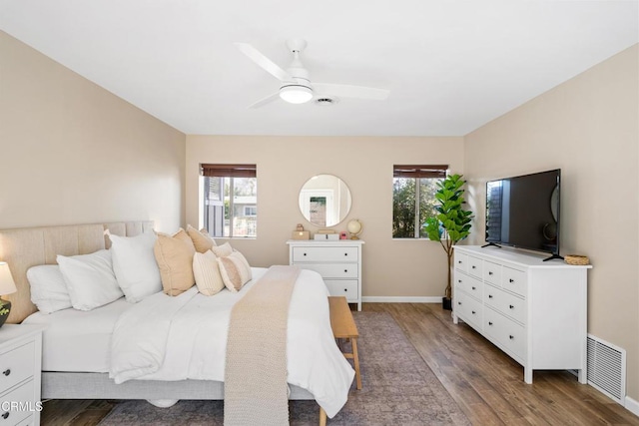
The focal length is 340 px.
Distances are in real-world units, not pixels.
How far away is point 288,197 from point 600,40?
374 centimetres

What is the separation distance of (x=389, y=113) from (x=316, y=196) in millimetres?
1701

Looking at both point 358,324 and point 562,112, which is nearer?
point 562,112

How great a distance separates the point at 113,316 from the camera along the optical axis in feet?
7.11

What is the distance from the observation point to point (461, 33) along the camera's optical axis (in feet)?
7.04

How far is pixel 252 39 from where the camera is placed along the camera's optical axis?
222 centimetres

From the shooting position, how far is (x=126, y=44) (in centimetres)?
230

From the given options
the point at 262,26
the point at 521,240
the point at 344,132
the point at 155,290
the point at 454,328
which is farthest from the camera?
the point at 344,132

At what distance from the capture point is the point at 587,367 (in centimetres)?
267

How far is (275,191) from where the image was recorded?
500 centimetres

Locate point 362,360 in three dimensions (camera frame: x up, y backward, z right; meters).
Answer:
(-1.34, -3.05, 0.39)

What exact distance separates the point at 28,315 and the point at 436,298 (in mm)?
4647

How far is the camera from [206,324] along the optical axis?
2080 millimetres

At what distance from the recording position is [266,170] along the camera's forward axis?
4992 millimetres

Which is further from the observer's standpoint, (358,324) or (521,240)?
(358,324)

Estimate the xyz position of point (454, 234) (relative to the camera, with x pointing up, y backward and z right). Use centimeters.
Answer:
(-29, -447, 180)

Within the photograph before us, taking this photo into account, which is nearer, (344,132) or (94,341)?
(94,341)

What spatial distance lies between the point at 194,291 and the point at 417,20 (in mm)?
2436

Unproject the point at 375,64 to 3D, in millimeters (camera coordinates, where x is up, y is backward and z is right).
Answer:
(1145, -2584, 434)

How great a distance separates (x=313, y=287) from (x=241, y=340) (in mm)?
941

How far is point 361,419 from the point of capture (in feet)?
7.22

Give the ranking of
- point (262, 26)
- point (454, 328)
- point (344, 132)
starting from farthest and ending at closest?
point (344, 132), point (454, 328), point (262, 26)

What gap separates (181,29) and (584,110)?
3095 mm
